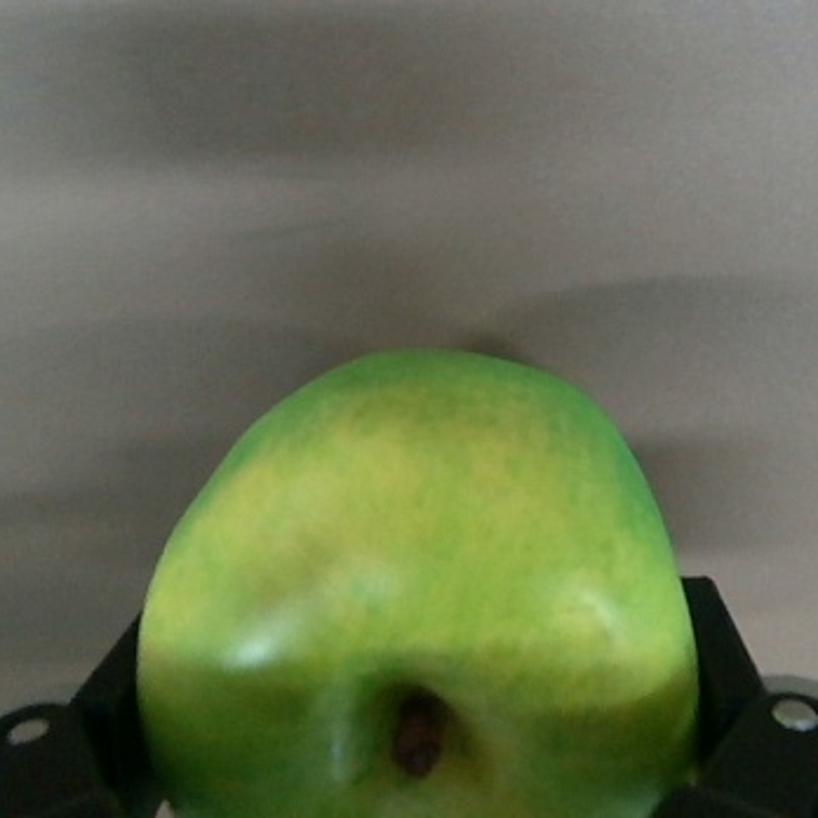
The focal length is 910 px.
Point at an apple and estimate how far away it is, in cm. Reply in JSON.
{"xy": [417, 626], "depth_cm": 11.2}
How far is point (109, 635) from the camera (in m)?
0.20
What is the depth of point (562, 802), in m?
0.12
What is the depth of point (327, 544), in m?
0.11
